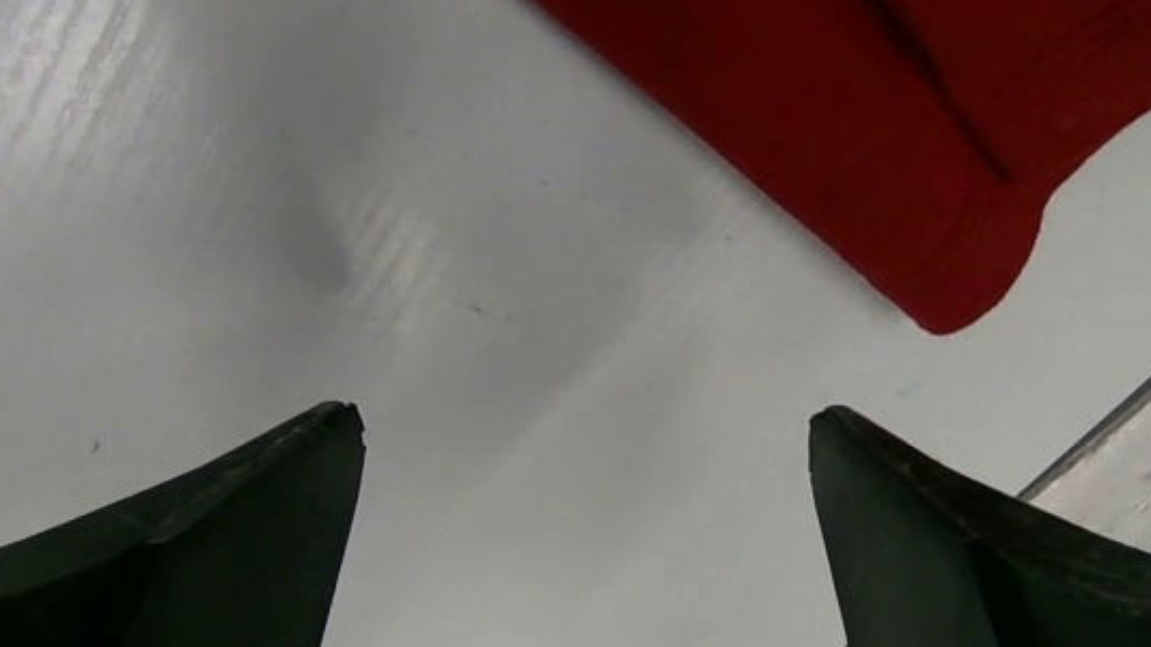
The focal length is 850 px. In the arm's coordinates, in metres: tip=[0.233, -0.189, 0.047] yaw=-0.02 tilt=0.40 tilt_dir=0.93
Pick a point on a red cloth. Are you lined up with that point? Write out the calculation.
Red cloth: at (906, 1)
Spot straight below the gripper: (549, 307)
Gap right in the picture ≈ 0.066 m
Gap up in the picture ≈ 0.060 m
Picture right, in the arm's axes = (cos(yaw), sin(yaw)) = (cos(-0.02), sin(-0.02)) = (1.000, -0.020)
Picture up, in the arm's axes = (-sin(yaw), cos(yaw)) = (0.020, 1.000)
Move = gap right * picture right + gap up * picture up = 0.066 * (1.000, -0.020) + 0.060 * (0.020, 1.000) = (0.067, 0.059) m
Target = tip + move = (0.233, -0.189) + (0.067, 0.059) = (0.300, -0.130) m
Distance to move = sqrt(0.067^2 + 0.059^2) = 0.089 m
Lined up (within 0.02 m)? 0.089 >= 0.02, so no
